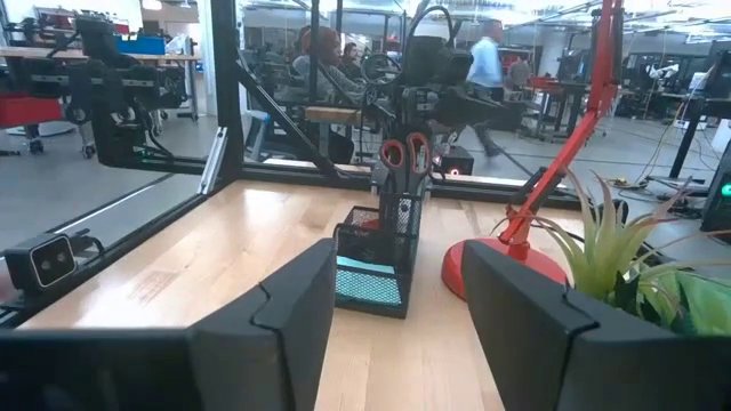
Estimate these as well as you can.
- forward gap from the fingertips along the tool axis to the organizer near (377, 235): 0.337 m
